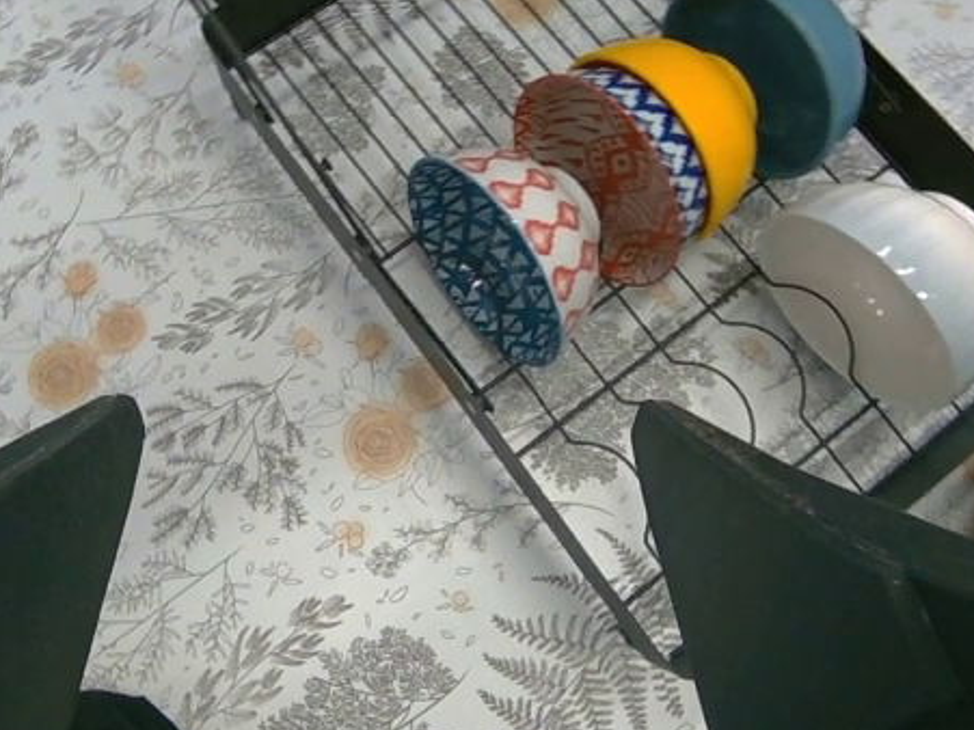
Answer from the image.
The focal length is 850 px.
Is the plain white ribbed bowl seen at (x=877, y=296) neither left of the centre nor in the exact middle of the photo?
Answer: yes
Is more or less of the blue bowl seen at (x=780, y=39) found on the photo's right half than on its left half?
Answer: more
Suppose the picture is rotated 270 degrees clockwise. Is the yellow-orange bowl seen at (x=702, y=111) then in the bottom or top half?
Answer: top
